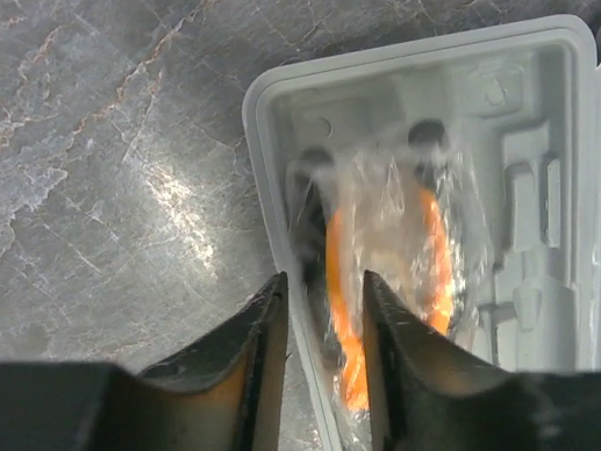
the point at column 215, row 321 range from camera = 20 cm.
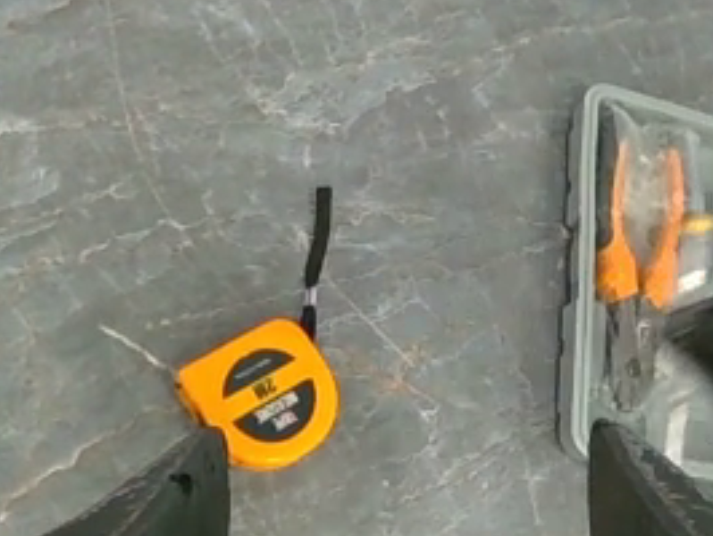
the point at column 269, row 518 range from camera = 45 cm.
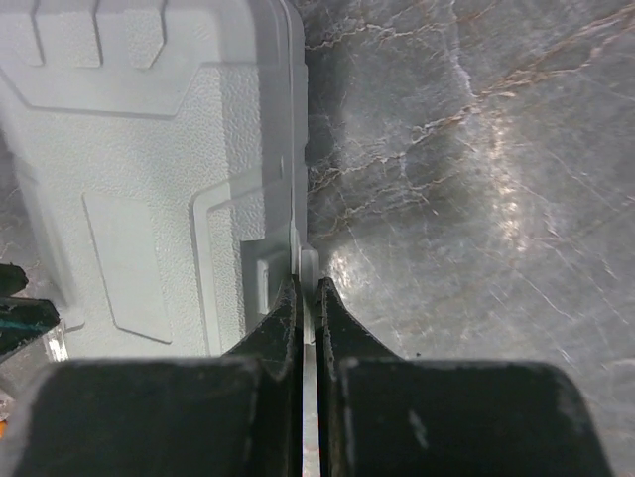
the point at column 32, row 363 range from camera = 29 cm.
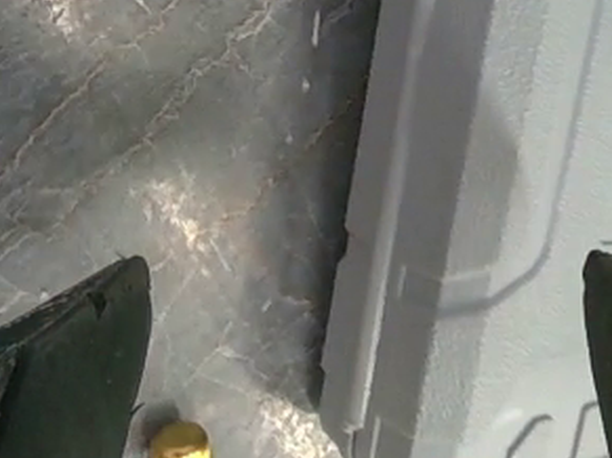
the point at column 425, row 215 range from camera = 17 cm.
